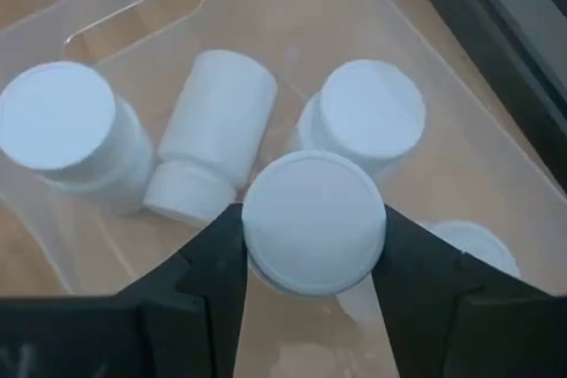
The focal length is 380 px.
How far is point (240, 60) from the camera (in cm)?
16.1
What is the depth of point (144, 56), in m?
0.202
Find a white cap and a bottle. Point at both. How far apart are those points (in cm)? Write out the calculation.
White cap: at (313, 209), depth ~ 9.1 cm
Bottle: at (215, 130), depth ~ 15.3 cm
Gap in the image plane ~ 4.1 cm
Depth gap = 15.3 - 9.1 = 6.2 cm
Distance = sqrt(gap in the image plane**2 + depth gap**2) = sqrt(4.1**2 + 6.2**2) = 7.4 cm
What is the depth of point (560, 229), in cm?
20.0
